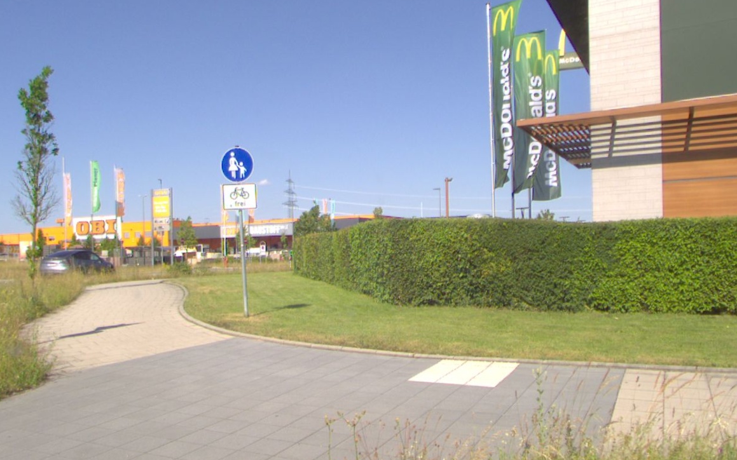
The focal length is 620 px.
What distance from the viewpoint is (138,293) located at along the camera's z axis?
17521 mm

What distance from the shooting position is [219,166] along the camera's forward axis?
1079 centimetres

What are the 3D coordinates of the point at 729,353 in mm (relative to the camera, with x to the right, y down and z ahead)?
(3914, 1300, 7008)

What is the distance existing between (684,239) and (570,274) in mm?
1764

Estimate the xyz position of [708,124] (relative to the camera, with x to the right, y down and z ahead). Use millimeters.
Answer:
(7822, -2336, 15094)

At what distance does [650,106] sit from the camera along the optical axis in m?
14.8

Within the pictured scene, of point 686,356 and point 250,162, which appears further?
point 250,162

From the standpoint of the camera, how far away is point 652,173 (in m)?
15.6

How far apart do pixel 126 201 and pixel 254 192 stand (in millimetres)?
50818

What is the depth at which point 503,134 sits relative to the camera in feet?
78.5

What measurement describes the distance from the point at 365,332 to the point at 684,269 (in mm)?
4983

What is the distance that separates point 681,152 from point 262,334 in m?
11.4

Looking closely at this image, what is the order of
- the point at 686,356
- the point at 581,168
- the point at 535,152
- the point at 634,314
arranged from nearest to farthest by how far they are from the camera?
the point at 686,356, the point at 634,314, the point at 581,168, the point at 535,152

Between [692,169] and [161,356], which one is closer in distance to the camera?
[161,356]

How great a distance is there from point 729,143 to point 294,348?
11853mm

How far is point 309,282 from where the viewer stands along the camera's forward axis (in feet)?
67.1

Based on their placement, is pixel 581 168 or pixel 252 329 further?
pixel 581 168

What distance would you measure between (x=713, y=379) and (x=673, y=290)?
4.19 metres

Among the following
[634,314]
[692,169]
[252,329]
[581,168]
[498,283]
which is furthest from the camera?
[581,168]

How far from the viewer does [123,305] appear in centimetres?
1396

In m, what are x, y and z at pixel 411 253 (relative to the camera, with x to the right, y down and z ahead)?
(0.81, 0.45, 12.28)

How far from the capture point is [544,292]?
11.0 meters

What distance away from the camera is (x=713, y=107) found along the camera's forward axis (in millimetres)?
14540
